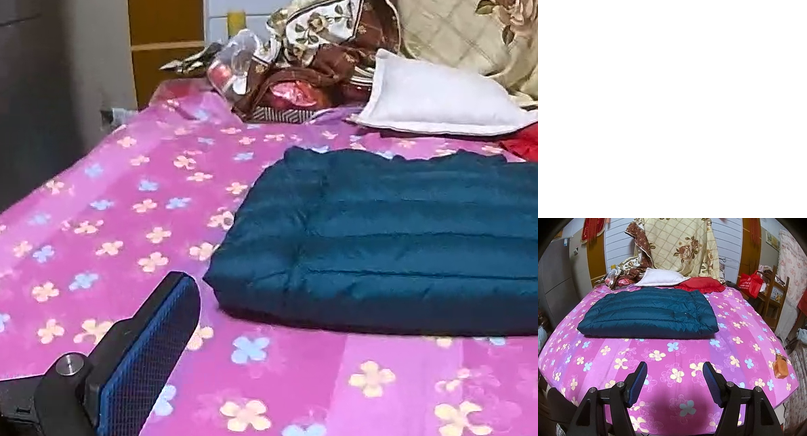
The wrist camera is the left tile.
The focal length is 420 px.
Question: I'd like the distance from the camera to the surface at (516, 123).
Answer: Close to 757 mm.

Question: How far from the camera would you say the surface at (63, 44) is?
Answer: 1612 mm, roughly.

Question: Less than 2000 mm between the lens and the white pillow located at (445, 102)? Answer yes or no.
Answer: yes

